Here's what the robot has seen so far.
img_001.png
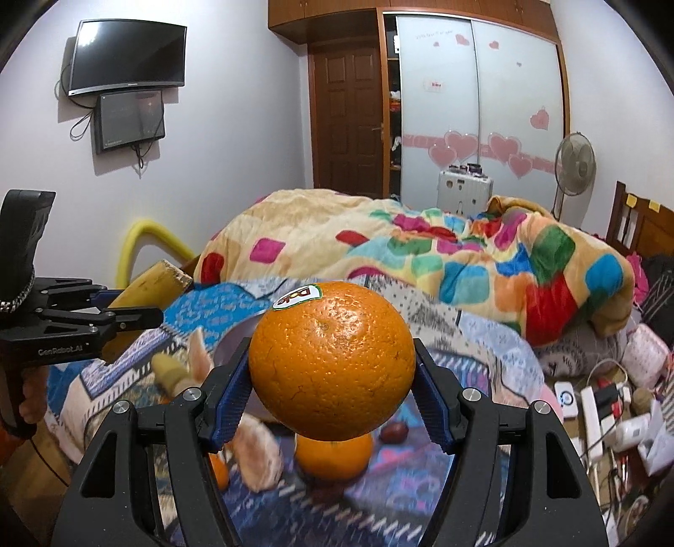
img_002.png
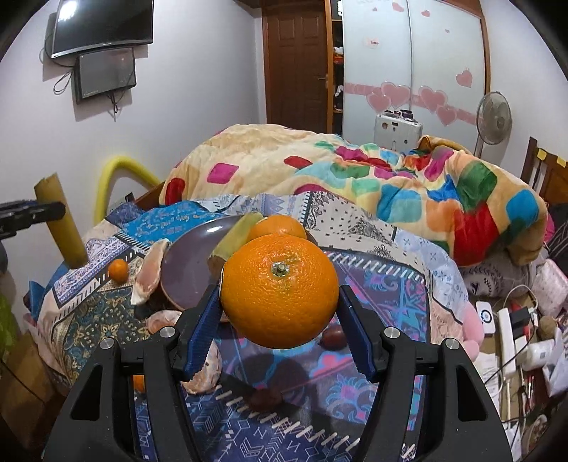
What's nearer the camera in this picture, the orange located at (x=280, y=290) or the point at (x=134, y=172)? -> orange located at (x=280, y=290)
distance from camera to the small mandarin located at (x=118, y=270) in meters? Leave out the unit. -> 0.24
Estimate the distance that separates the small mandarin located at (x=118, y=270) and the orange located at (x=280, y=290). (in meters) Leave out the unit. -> 0.27
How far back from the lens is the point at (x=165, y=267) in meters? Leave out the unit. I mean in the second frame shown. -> 0.24
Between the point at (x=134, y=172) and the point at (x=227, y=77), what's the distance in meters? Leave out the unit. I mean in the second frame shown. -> 1.38
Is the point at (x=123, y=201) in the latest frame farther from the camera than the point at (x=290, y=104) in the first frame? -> nope
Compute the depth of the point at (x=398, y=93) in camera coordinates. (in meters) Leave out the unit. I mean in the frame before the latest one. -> 1.61
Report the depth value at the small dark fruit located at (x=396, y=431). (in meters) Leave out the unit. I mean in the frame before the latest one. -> 0.20
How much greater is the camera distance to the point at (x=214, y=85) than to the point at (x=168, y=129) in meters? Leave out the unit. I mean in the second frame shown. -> 0.30
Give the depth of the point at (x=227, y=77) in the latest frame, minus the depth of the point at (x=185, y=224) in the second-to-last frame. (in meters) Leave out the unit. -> 0.36
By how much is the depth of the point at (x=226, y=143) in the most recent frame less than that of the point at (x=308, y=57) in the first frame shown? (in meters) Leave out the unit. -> 1.32
